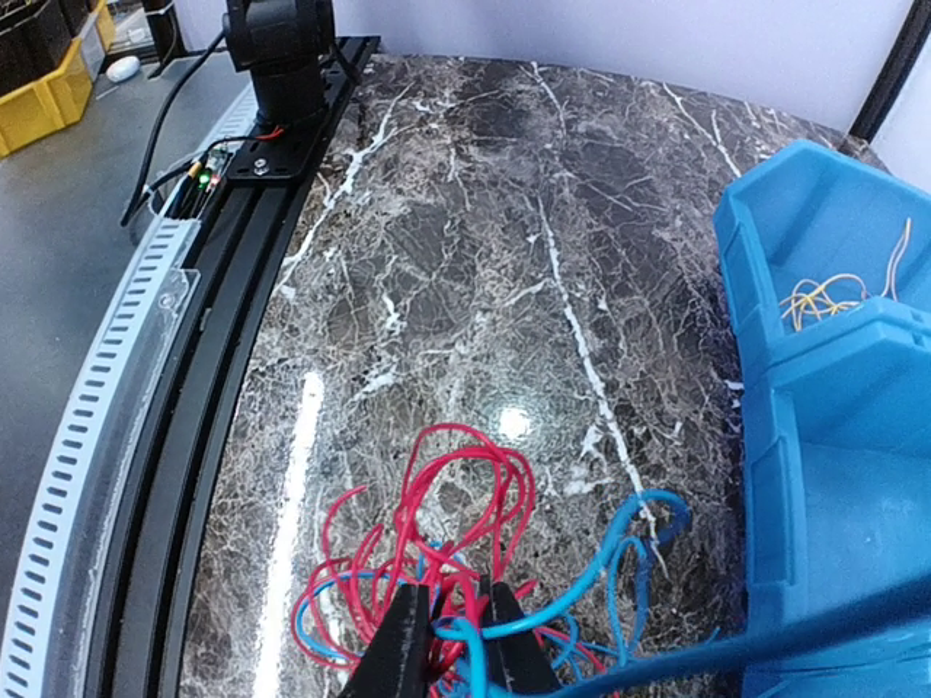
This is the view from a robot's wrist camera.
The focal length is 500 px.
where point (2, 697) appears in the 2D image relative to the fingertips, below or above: Below.
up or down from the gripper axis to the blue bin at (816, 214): Up.
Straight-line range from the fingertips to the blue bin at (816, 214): 362 mm.
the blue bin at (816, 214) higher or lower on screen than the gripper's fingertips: Higher.
